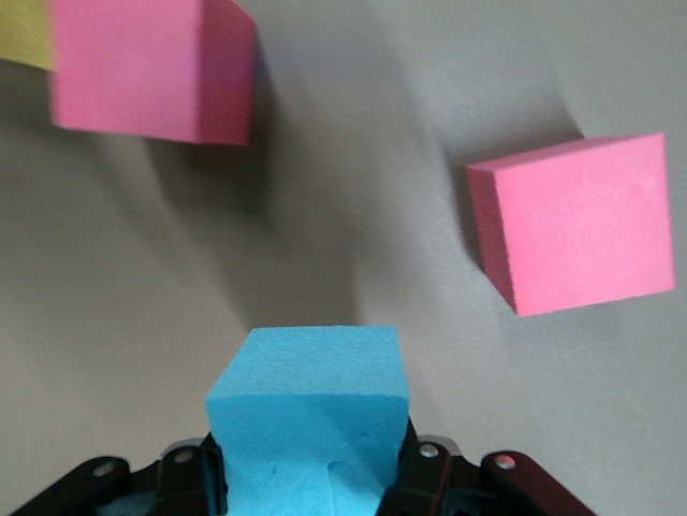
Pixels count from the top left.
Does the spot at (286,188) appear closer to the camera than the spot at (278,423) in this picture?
No

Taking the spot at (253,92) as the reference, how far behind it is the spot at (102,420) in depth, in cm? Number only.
6.2

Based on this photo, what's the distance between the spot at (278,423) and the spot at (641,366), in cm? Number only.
21.0

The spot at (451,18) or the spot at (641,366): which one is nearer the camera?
spot at (451,18)

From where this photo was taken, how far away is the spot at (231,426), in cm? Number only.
11.4

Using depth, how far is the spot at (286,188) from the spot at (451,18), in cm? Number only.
11.3

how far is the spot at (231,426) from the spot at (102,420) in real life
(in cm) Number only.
21.2

